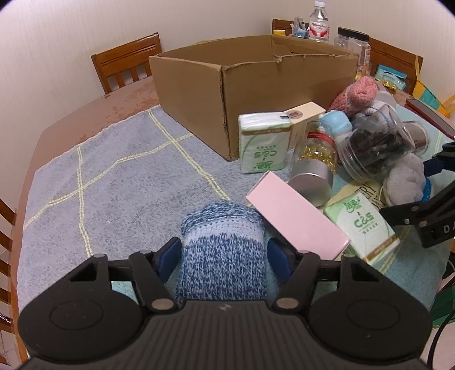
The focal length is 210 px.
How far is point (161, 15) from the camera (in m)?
0.843
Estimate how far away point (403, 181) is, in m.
0.152
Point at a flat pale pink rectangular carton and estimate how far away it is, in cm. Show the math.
Pixel: (299, 219)
Edge pixels: (283, 236), (311, 203)
Apparent size = √((311 - 283)² + (236 - 203)²) = 43 px
Actual size ≈ 2.8 cm
Distance from the camera = focal length · actual size / apparent size = 210 · 2.8 / 43 = 13.7 cm
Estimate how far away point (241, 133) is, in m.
0.178
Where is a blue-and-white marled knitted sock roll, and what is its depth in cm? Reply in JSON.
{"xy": [223, 250], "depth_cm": 11.9}
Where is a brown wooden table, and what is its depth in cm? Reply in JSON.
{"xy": [94, 114], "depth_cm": 43.0}
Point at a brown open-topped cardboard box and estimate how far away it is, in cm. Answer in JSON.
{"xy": [250, 94], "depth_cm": 18.7}
